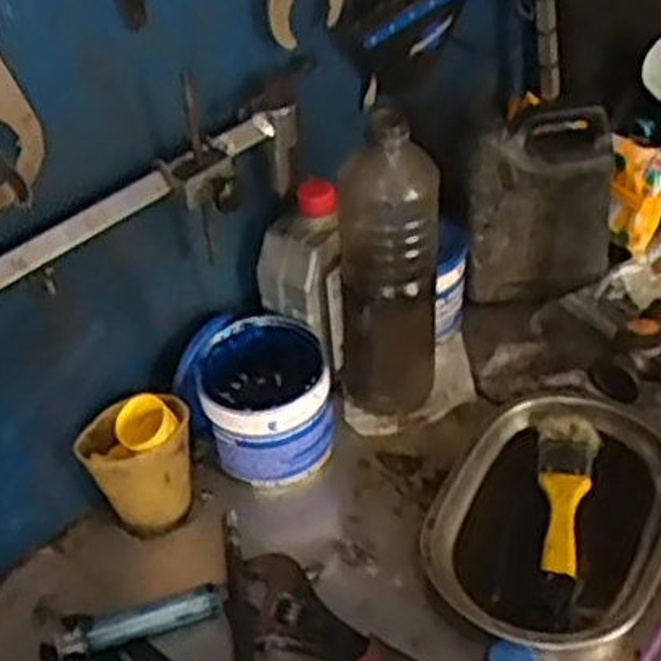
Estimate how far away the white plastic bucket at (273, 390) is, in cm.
78.7
